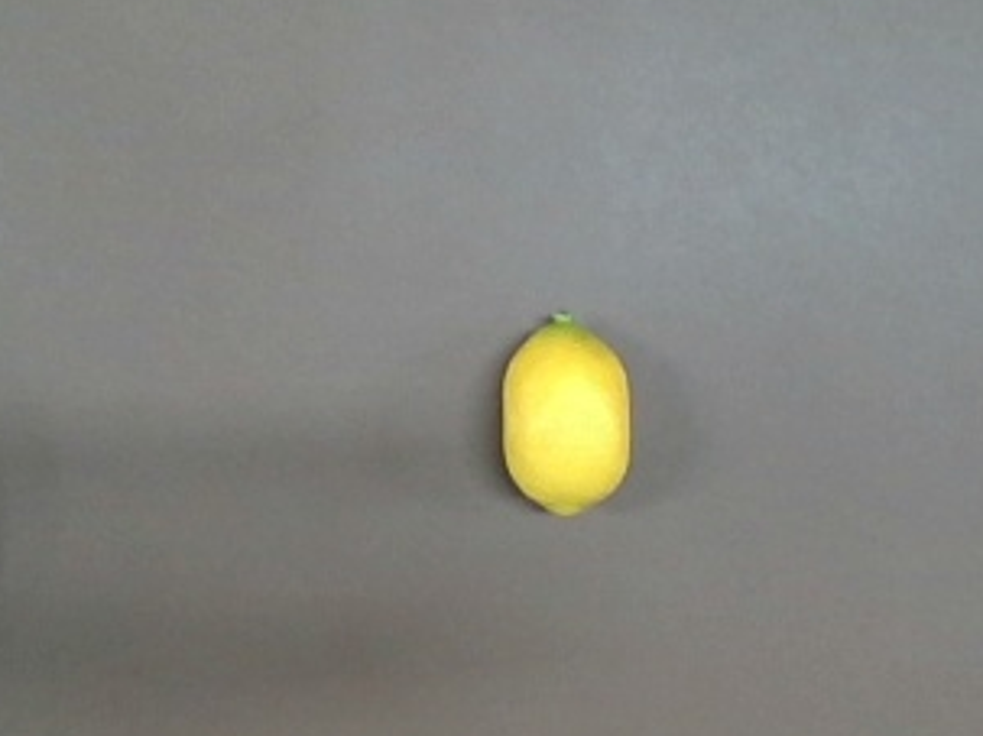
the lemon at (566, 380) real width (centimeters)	5.5
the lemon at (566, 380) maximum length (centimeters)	9.0
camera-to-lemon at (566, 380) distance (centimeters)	55.2
